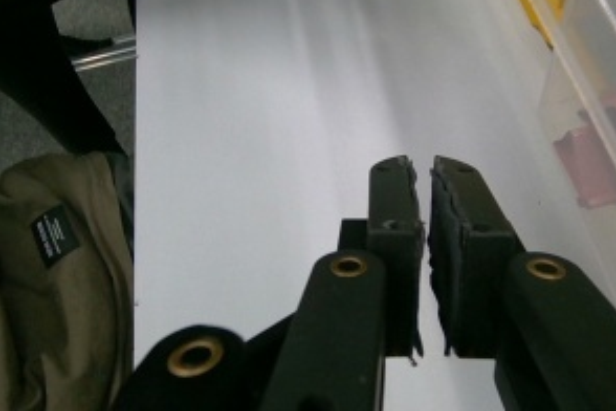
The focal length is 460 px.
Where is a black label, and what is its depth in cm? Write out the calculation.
Position in the image: (53, 231)
Edge pixels: (38, 242), (71, 229)
Apparent size = √((71 - 38)² + (242 - 229)²) = 35 px
Actual size ≈ 2.7 cm
Distance = focal length × actual size / apparent size = 460 × 2.7 / 35 = 35.5 cm
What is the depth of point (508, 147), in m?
0.295
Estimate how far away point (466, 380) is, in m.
0.239
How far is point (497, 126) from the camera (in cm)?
30.3
